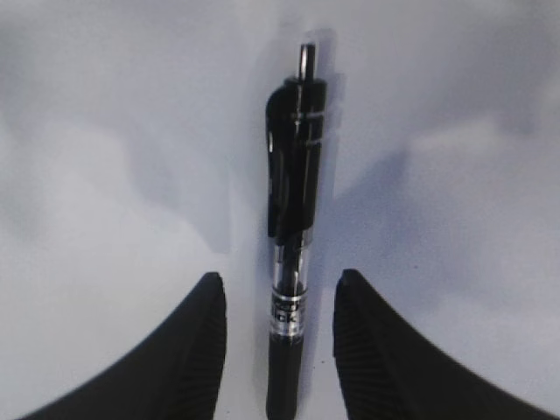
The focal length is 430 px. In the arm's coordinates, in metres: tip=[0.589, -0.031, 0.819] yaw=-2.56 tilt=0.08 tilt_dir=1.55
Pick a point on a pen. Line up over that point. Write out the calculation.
Pen: at (293, 201)
Where the gripper would land: (278, 257)
Error right in the picture: about 0.004 m
Error up in the picture: about 0.019 m
Picture right, in the arm's axes = (cos(yaw), sin(yaw)) = (cos(-2.56), sin(-2.56)) = (-0.836, -0.549)
Picture up, in the arm's axes = (-sin(yaw), cos(yaw)) = (0.549, -0.836)
Move = error right * picture right + error up * picture up = 0.004 * (-0.836, -0.549) + 0.019 * (0.549, -0.836) = (0.007, -0.018) m
Target = tip + move = (0.589, -0.031) + (0.007, -0.018) = (0.596, -0.049) m
Distance to move = sqrt(0.007^2 + (-0.018)^2) = 0.019 m
Lined up to begin with (within 0.02 m)? 0.019 < 0.02, so yes
